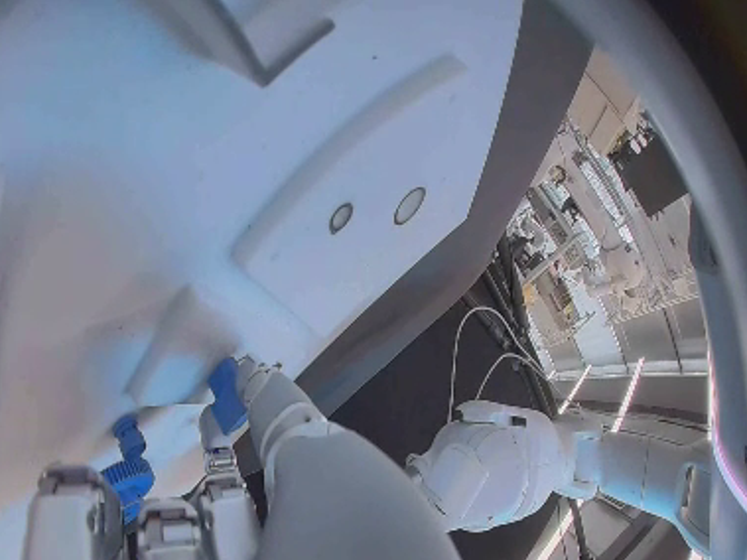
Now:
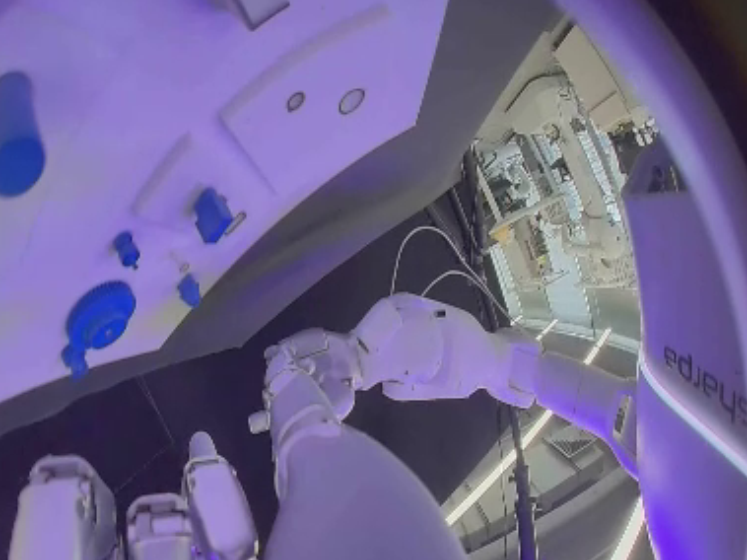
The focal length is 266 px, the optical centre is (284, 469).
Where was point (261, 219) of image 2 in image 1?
[296, 365]
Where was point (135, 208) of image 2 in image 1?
[131, 391]
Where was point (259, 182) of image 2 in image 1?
[293, 325]
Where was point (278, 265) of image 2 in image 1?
[319, 390]
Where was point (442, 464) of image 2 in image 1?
[501, 556]
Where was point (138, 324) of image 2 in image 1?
[165, 480]
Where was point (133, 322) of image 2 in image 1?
[157, 481]
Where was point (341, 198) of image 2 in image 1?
[386, 314]
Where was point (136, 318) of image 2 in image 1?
[161, 477]
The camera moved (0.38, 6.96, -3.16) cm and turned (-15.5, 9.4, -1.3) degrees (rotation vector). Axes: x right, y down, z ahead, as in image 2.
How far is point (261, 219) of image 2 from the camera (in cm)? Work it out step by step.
In image 1: (296, 365)
Lens distortion: too large to triangulate
Depth by eye ≈ 21.5 cm
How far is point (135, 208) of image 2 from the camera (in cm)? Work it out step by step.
In image 1: (131, 391)
Lens distortion: too large to triangulate
Depth by eye ≈ 11.5 cm
